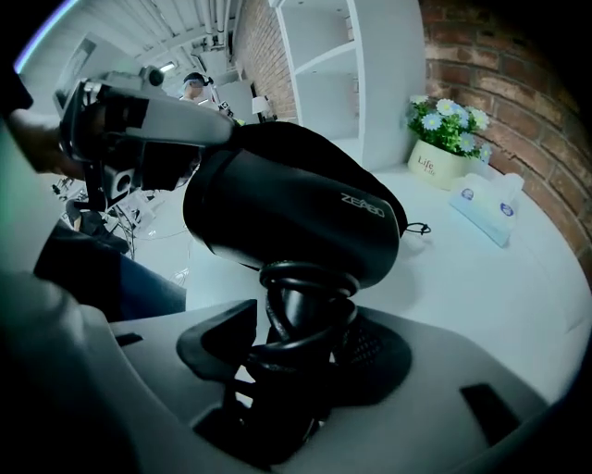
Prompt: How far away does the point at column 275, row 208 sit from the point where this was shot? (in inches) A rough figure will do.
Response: 3 in

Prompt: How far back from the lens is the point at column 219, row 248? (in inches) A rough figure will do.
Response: 3 in

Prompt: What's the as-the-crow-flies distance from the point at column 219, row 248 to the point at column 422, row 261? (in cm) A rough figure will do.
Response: 21 cm

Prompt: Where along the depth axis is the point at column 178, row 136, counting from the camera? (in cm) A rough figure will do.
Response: 6 cm

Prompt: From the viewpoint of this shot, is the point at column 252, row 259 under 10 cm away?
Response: yep

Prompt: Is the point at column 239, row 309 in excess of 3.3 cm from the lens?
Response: yep

